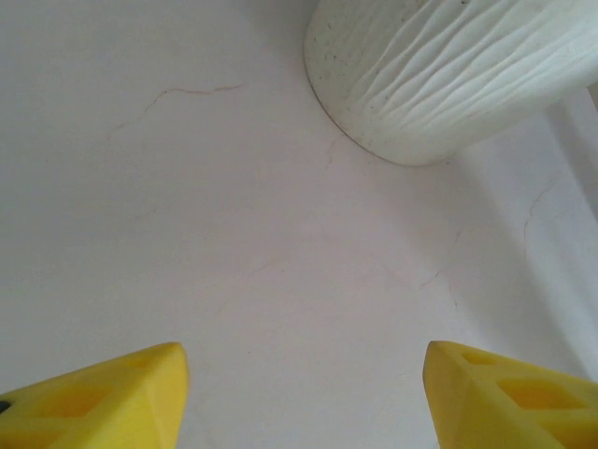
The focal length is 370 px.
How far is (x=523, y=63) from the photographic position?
0.236 metres

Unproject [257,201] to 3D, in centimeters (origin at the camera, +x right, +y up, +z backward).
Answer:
(-3.5, 1.9, -30.8)

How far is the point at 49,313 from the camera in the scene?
0.226 meters

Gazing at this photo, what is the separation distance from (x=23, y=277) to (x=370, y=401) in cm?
26.4

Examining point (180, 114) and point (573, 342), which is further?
point (573, 342)

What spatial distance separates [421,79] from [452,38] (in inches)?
1.53

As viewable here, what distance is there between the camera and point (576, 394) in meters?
0.064

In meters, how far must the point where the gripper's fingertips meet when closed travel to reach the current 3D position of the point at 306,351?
0.204

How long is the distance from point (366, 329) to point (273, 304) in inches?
3.43

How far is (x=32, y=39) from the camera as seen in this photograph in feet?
0.893

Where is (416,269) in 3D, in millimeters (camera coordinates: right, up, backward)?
(113, -44, -356)

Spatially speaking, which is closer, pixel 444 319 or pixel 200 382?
pixel 200 382

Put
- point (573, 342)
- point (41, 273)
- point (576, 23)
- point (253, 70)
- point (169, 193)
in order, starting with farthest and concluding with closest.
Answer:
point (573, 342) → point (253, 70) → point (169, 193) → point (41, 273) → point (576, 23)

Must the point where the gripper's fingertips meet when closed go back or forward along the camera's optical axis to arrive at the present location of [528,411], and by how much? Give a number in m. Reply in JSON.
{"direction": "back", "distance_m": 0.032}

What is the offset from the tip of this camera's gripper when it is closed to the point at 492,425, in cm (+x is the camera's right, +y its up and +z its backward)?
(3.1, 0.1, 3.2)

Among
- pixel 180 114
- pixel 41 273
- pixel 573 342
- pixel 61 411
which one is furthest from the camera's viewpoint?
pixel 573 342

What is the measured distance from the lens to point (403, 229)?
363 millimetres

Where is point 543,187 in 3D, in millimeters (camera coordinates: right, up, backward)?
(326, 49, -486)

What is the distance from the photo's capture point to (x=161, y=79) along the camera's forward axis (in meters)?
0.305

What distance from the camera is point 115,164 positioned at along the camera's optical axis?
10.61 inches

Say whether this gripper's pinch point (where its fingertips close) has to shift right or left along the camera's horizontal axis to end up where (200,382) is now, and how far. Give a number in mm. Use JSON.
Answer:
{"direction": "left", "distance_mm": 69}

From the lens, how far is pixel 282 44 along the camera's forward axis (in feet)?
1.220

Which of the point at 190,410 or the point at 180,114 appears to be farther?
the point at 180,114

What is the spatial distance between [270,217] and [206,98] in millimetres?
118

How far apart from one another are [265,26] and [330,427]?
37.0 cm

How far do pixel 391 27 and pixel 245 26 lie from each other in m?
0.162

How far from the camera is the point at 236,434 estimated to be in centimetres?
24.9
